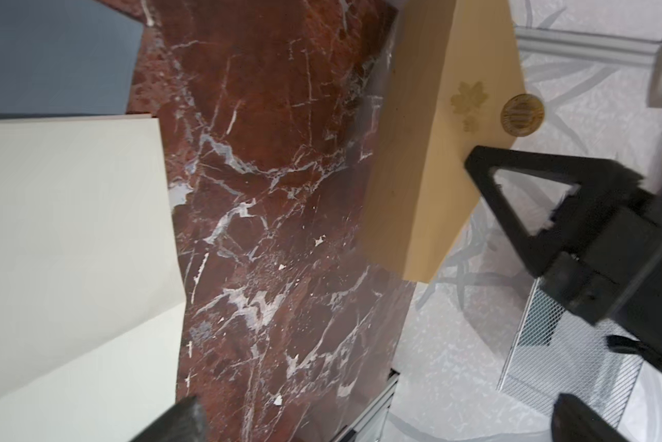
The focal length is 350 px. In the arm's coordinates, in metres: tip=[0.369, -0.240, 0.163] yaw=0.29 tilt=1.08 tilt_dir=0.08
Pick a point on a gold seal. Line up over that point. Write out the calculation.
Gold seal: at (522, 115)
Spot straight below the gripper: (78, 236)
Error right in the image ≈ 0.182 m
Error up in the image ≈ 0.015 m
Image right, in the arm's axes = (cos(yaw), sin(yaw)) = (cos(0.29), sin(0.29)) = (0.958, 0.286)
Image up, in the arm's axes = (-sin(yaw), cos(yaw)) = (-0.286, 0.958)
Move = error right × image right + error up × image up = 0.182 × (0.958, 0.286) + 0.015 × (-0.286, 0.958) = (0.170, 0.066) m
New position = tip + move = (0.369, -0.240) + (0.170, 0.066) = (0.539, -0.174) m
Length of the move = √(0.170² + 0.066²) = 0.182 m
Lined up to begin with (within 0.02 m)? 0.182 ≥ 0.02, so no
